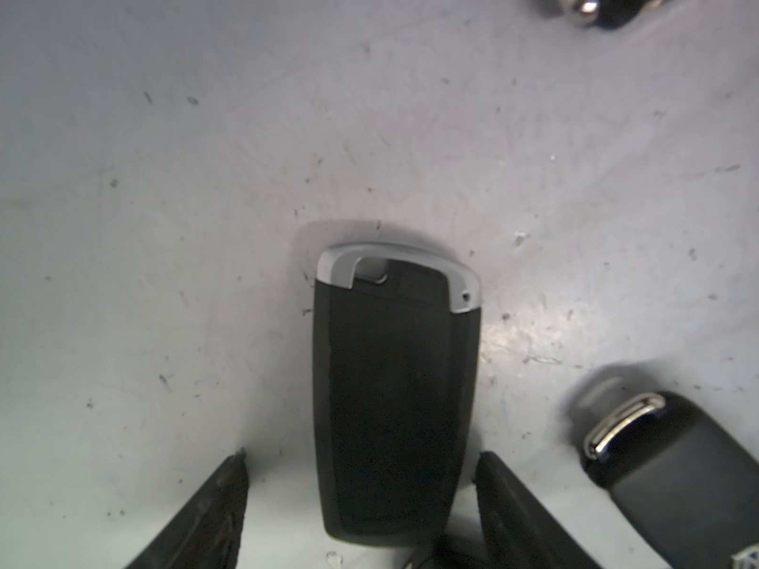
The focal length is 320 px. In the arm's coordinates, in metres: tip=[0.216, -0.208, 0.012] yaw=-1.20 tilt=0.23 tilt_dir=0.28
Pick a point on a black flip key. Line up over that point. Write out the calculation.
Black flip key: at (398, 299)
Spot straight below the gripper: (347, 464)
Gap right in the image ≈ 0.011 m
Gap up in the image ≈ 0.051 m
Image right, in the arm's axes = (cos(yaw), sin(yaw)) = (cos(-1.20), sin(-1.20)) = (0.362, -0.932)
Image up, in the arm's axes = (-sin(yaw), cos(yaw)) = (0.932, 0.362)
Move = gap right * image right + gap up * image up = 0.011 * (0.362, -0.932) + 0.051 * (0.932, 0.362) = (0.052, 0.008) m
Goal = tip + move = (0.216, -0.208) + (0.052, 0.008) = (0.268, -0.200) m
Length of the move = sqrt(0.052^2 + 0.008^2) = 0.053 m
Lined up before the move (within 0.02 m)? 0.053 >= 0.02, so no
